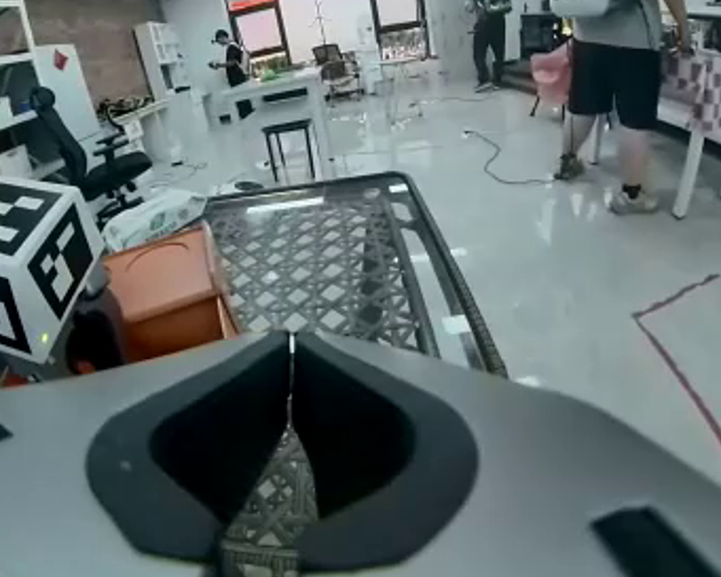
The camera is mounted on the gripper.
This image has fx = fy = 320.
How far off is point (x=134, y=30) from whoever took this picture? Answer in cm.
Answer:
274.6 cm
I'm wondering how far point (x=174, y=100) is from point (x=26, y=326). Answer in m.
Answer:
4.848 m
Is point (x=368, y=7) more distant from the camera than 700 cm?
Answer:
no
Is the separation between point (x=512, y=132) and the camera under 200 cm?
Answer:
no
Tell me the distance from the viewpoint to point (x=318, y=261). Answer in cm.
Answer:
45.2 cm
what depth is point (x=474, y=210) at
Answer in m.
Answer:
1.725 m
